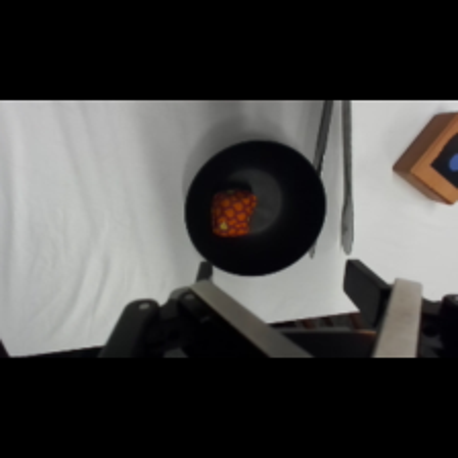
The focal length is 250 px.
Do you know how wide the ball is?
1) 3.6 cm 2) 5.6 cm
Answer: 2
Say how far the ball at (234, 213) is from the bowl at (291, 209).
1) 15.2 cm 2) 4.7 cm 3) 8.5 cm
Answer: 3
